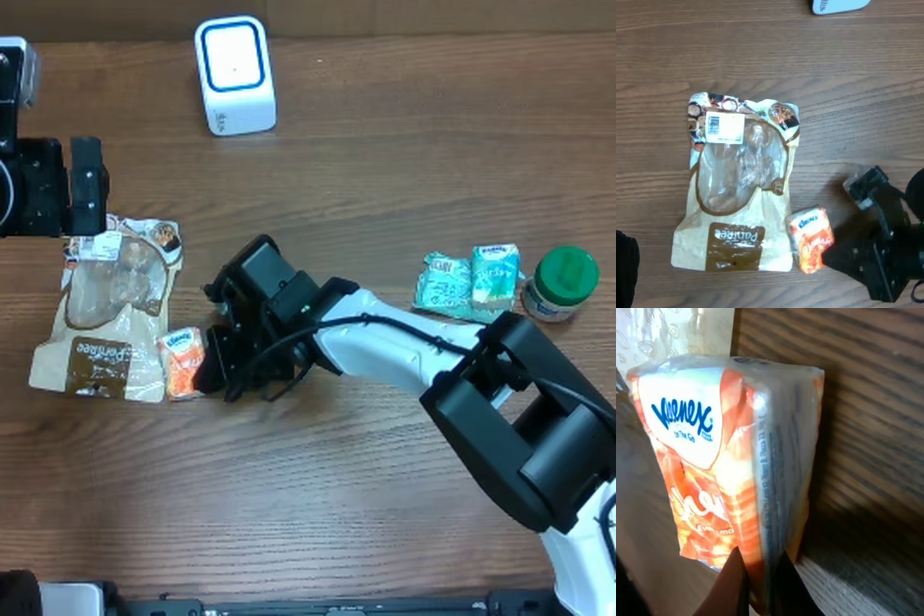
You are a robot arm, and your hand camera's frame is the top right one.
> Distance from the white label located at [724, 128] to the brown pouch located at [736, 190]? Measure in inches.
3.3 inches
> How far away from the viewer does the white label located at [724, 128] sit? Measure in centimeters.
40.9 centimeters
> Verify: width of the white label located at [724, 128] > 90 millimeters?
no
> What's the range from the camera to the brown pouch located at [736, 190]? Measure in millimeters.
419 millimeters
